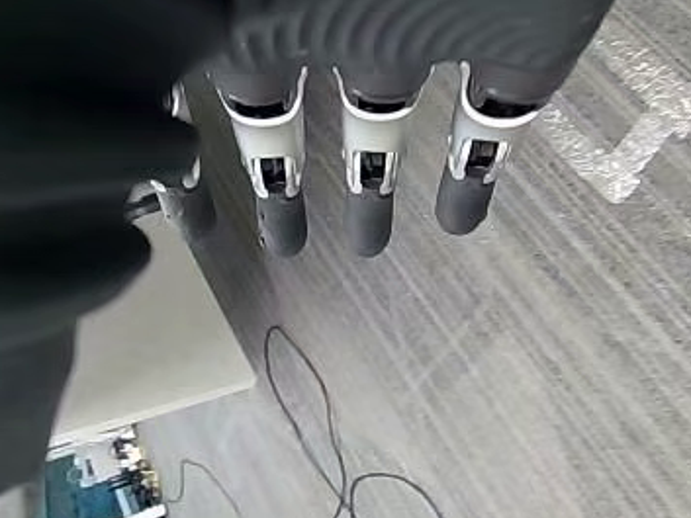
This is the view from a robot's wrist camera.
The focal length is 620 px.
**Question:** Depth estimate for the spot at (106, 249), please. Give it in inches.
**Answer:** 3.4

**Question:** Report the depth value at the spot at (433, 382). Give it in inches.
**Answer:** 44.4

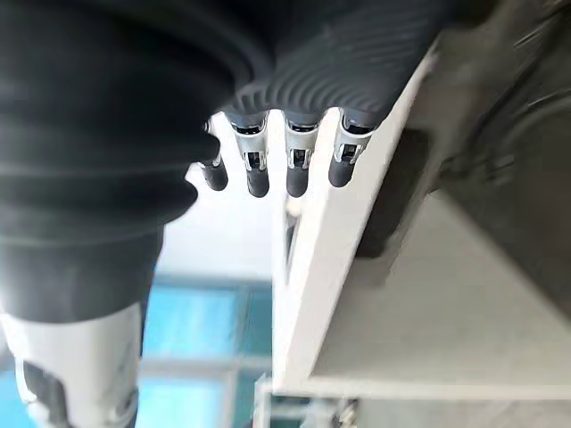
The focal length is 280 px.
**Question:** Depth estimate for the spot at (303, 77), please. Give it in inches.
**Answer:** 3.5

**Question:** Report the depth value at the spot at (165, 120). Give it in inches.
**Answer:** 2.8

